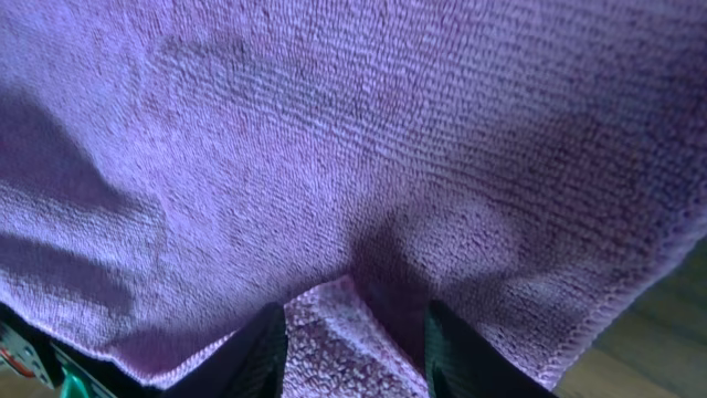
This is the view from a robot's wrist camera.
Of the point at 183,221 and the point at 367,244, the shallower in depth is the point at 367,244.
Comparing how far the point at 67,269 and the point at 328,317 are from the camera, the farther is the point at 67,269.
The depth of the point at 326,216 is 10 centimeters.
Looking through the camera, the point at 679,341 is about 8 centimeters away.
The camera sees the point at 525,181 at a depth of 8 centimeters.
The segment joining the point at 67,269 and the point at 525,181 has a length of 19 centimeters.
